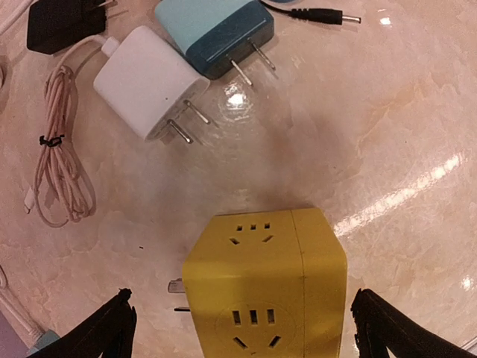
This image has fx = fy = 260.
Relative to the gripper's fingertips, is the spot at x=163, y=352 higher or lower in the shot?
lower
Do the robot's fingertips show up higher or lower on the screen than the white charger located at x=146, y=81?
lower
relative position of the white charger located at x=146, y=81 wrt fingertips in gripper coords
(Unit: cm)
left: 4.2, then up: 7.9, then forward: 5.3
